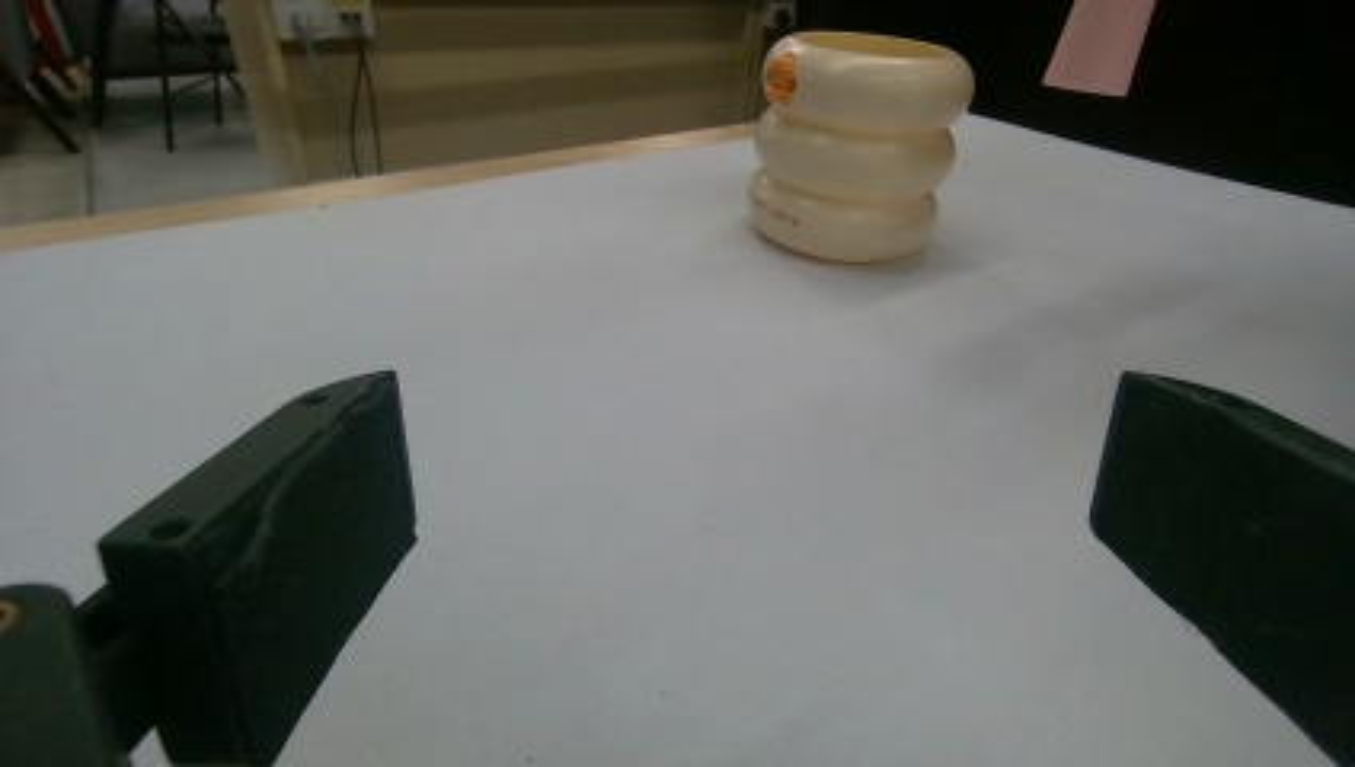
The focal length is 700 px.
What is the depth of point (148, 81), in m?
3.32
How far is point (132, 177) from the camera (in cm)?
228.9
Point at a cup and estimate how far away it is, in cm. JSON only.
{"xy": [867, 91], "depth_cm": 31.0}
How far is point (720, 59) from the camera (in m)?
1.77
